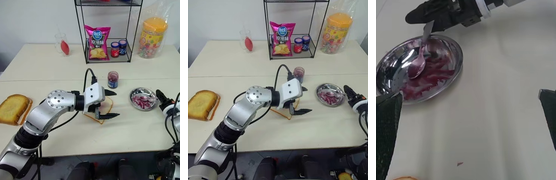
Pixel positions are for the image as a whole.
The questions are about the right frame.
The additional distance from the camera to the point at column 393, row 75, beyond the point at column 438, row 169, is 3.7 in.
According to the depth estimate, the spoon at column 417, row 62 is 12.4 in from the camera.
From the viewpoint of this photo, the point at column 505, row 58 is 11.8 in away.
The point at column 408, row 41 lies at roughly 12.6 in from the camera.
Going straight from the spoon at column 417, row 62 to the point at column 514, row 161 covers 8.0 in.
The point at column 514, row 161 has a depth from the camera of 8.2 in.
